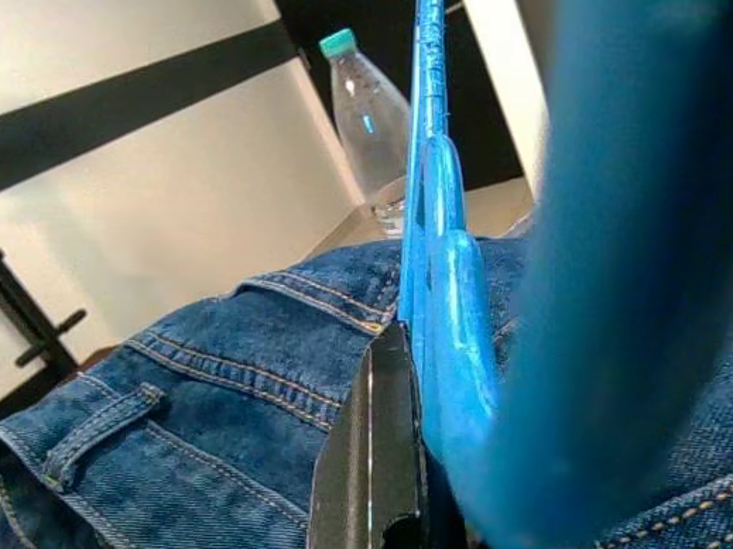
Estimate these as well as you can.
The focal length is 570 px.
Operator: Range to the point at (x=339, y=91)? A rough figure will do. Spell it out.
Robot: fifty-two centimetres
Operator: What's the camera's distance to the point at (x=322, y=340)? A rough figure will do. Spell it out.
Robot: nineteen centimetres
Operator: need distance the point at (x=322, y=340) to the point at (x=425, y=491)
A rough figure will do. Spell it out.
Robot: twelve centimetres
Operator: How far back from the lens is the point at (x=278, y=477)? A rough figure will do. Spell it out.
Robot: eighteen centimetres
Operator: Taking depth into account, what's the distance between the point at (x=254, y=467) and the point at (x=367, y=136)? A rough figure will do. Spell it out.
Robot: thirty-nine centimetres
Operator: How far is the point at (x=254, y=467) from me, looking through this camera? A rough figure will do. Spell it out.
Robot: nineteen centimetres
